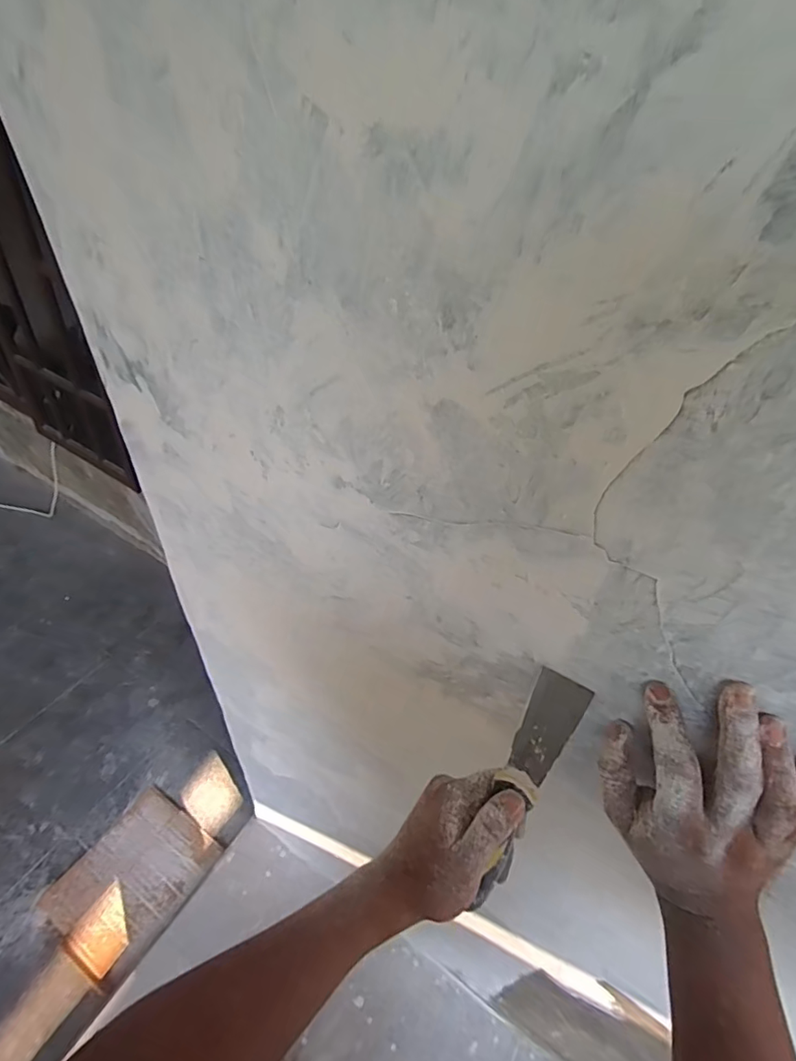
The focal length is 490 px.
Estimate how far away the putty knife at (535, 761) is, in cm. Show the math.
Edges: (576, 683), (467, 910)
Actual span across the line of sight ≈ 18.2 cm
Span in the image = √((576 − 467)² + (910 − 683)²) = 252 px
Depth = focal length × actual span ÷ span in the image = 490 × 18.2 ÷ 252 = 35.4 cm
